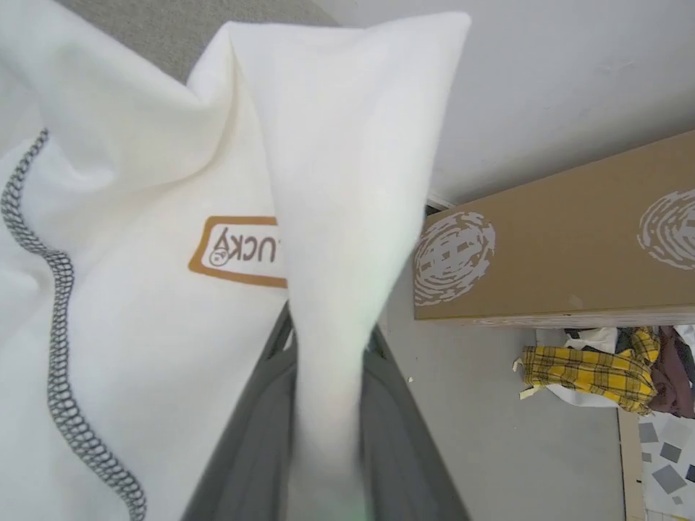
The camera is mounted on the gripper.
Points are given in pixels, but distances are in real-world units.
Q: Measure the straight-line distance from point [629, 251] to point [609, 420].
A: 116.8 cm.
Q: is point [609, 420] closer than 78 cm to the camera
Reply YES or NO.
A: NO.
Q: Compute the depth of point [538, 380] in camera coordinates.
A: 103.2 cm.
